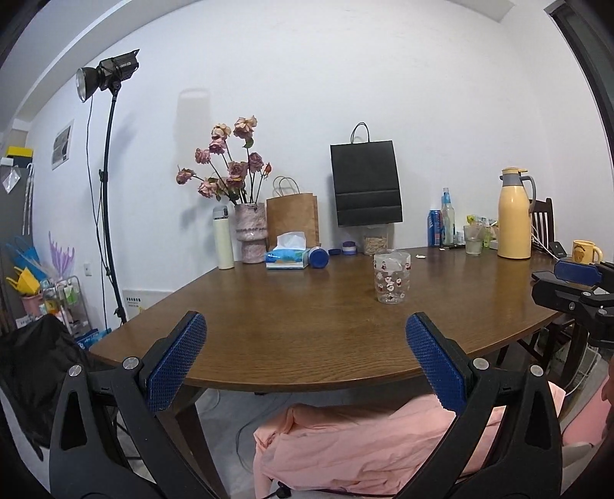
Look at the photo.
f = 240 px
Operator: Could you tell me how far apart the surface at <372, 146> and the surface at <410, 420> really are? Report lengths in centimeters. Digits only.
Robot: 86.9
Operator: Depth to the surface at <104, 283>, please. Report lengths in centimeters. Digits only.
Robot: 109.2
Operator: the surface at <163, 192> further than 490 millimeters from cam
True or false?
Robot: true
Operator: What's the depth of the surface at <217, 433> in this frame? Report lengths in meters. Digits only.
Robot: 0.730
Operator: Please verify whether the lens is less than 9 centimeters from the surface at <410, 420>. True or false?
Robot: false
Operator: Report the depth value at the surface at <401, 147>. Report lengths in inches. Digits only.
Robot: 37.2
